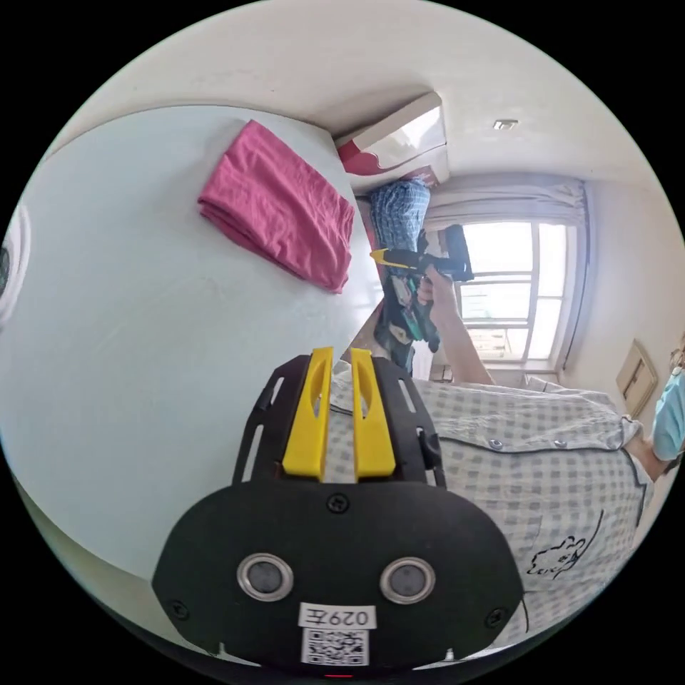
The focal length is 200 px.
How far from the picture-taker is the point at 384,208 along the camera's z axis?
1344 mm

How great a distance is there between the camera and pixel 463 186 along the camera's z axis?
6.607ft

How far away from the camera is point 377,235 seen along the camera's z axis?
1503 millimetres

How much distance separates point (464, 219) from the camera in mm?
2318

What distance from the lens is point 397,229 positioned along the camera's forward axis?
1.42 m

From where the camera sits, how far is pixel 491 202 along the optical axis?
6.433ft

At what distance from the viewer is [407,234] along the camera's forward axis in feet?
4.66

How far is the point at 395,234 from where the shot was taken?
145.1 cm

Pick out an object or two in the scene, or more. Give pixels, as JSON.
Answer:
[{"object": "bright window", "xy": [520, 285]}, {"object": "pale blue table", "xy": [143, 321]}, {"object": "red shirt", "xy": [278, 207]}]

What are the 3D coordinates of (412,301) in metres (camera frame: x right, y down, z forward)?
(0.501, -0.352, 1.412)
